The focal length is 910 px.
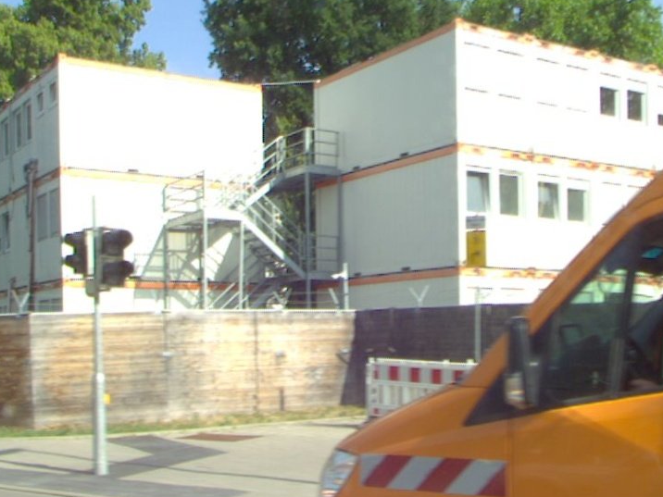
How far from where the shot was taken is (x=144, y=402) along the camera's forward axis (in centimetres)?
1686

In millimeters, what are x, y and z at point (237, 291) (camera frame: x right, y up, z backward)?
(-2777, -1212, -26384)

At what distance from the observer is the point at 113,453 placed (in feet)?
43.2

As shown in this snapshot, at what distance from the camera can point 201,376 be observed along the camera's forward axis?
57.5 ft

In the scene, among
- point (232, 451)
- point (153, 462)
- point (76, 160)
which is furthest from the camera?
point (76, 160)

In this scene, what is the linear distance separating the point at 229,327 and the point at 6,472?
687 centimetres

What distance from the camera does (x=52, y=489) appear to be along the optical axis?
1035 cm

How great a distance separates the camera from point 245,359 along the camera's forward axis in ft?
59.4

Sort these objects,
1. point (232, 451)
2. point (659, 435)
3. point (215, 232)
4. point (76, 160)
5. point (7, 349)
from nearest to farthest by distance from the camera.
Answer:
point (659, 435) < point (232, 451) < point (7, 349) < point (76, 160) < point (215, 232)

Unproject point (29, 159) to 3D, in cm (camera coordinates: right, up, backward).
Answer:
(-881, 246, -2647)

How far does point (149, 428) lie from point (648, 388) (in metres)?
13.2

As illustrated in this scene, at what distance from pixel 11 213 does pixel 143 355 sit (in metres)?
13.0

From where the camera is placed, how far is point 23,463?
40.3 feet

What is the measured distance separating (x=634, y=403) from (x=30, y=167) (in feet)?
80.9

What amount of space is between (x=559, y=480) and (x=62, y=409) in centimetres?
1410

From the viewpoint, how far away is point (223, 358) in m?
17.8

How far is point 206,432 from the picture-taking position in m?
15.6

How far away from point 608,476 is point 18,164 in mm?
26481

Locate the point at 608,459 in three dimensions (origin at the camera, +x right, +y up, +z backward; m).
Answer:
(1.03, -0.76, -3.37)

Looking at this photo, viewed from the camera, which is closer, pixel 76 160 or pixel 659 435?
pixel 659 435

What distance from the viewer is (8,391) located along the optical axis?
16.1 metres

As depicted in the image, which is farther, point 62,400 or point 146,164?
point 146,164

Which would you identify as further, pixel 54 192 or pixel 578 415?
pixel 54 192
